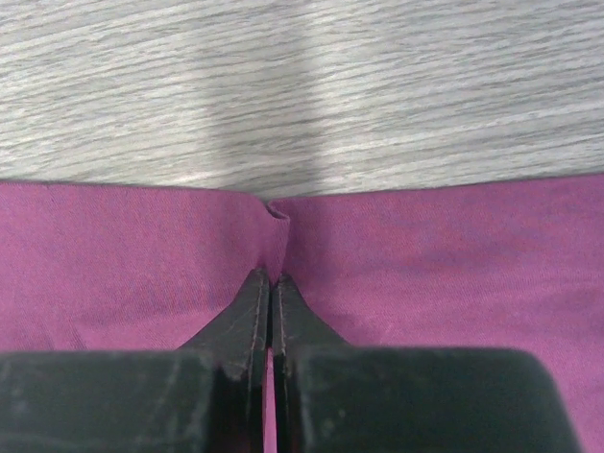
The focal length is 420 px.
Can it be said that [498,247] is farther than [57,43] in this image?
Yes

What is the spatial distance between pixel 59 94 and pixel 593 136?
171 mm

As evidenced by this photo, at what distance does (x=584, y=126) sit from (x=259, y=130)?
0.103 metres

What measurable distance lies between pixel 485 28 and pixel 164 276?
131mm

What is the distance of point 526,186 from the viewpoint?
0.462 feet

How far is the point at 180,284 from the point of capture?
0.486ft

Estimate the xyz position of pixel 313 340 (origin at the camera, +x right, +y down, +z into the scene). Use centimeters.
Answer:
(0.2, 2.3, 8.5)

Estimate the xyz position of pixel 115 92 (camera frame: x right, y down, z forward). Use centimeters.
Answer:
(-5.9, -4.2, 12.8)

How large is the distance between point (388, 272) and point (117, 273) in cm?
9.7

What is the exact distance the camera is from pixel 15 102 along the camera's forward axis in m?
0.128

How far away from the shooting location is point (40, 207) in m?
0.138

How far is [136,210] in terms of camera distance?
140 millimetres

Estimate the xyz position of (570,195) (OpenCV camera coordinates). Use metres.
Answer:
(0.089, -0.010, 0.142)

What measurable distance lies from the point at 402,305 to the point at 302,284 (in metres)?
0.037

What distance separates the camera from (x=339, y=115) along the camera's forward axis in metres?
0.133

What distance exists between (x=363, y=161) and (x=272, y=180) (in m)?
0.031

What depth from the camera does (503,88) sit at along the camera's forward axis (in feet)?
0.432

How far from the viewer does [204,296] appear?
5.90 inches

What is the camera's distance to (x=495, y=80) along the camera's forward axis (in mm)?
131

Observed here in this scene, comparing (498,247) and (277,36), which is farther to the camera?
(498,247)
